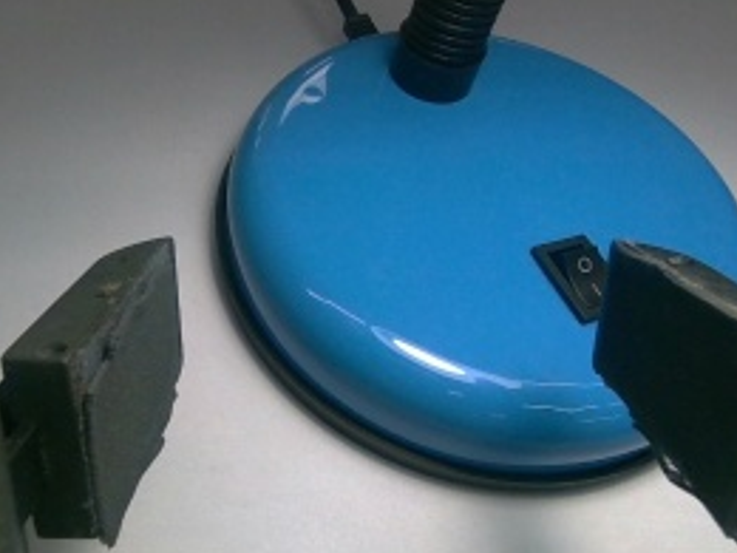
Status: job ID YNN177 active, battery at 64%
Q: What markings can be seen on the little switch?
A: A white circle and a short line
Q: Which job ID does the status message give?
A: The job ID is YNN177.
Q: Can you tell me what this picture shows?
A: A glossy blue round base with a black switch and a black ribbed neck sits on a pale grey surface, with two dark gripper jaws in the foreground.
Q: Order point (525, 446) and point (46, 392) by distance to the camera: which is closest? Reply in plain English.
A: Point (46, 392), by the look of it.
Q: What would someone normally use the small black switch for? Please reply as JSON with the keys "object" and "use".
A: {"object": "black rocker switch", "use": "turning a device on or off"}
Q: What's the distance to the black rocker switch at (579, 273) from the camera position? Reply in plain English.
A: Its depth is about 138mm.
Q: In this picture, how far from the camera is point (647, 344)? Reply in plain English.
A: I'd estimate 87mm.
